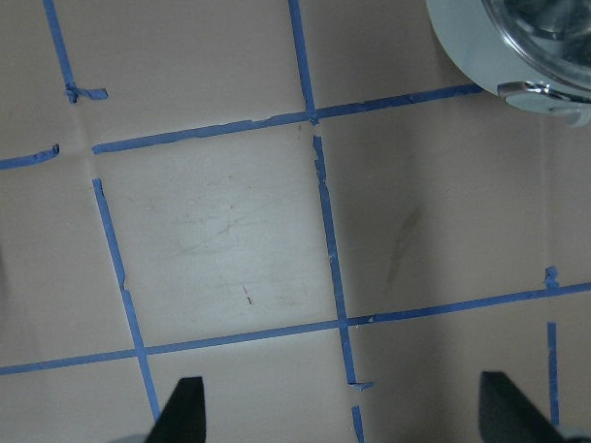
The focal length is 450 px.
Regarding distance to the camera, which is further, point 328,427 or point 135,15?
point 328,427

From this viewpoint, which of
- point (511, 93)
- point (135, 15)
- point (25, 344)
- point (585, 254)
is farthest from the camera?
point (25, 344)

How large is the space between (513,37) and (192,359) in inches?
18.15

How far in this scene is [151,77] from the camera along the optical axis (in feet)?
1.511

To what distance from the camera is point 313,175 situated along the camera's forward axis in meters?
0.481

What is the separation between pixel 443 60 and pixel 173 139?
0.947 ft

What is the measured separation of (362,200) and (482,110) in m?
0.154

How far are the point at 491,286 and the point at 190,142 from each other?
37.0cm

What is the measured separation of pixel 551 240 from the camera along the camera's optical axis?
0.492 metres

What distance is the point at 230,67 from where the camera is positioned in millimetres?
457

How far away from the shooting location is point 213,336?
0.527m

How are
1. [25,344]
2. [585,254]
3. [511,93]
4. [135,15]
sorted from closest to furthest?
[511,93] → [135,15] → [585,254] → [25,344]

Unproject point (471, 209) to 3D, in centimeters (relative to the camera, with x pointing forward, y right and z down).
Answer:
(48.6, 19.2, -1.3)

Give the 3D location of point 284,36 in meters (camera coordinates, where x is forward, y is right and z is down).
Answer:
(0.449, -0.011, -0.185)

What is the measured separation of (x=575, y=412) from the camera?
0.543m

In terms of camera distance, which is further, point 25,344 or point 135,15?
point 25,344

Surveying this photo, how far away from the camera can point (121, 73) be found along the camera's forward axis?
46.0cm

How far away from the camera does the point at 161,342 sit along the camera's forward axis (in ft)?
1.742

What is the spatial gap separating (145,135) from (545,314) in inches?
19.34

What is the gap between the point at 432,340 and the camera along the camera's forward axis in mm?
523

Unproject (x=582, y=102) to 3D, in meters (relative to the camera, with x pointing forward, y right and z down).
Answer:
(0.348, 0.227, -0.094)

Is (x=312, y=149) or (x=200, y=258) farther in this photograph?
(x=200, y=258)

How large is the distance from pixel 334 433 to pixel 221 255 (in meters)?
0.266
